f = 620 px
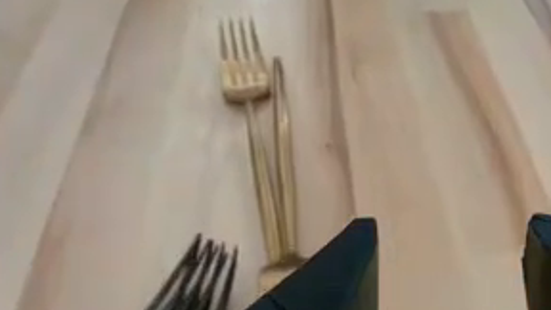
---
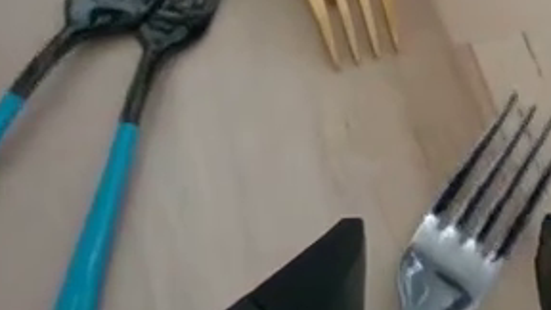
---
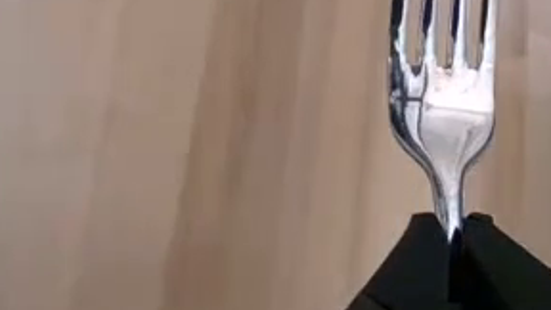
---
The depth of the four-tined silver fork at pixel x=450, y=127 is 110mm.
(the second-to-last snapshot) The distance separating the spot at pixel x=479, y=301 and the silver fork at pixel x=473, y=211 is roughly 21mm.
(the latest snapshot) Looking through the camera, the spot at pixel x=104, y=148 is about 149mm away.
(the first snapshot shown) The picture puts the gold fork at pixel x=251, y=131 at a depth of 332mm.
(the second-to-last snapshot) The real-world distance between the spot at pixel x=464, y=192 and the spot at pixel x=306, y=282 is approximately 80mm.
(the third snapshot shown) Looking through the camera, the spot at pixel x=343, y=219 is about 172mm away.
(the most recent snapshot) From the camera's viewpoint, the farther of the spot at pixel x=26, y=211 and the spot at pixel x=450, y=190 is the spot at pixel x=26, y=211.
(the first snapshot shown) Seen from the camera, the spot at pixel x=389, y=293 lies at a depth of 252mm.
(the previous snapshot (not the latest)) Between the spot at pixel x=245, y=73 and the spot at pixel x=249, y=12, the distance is 19mm.
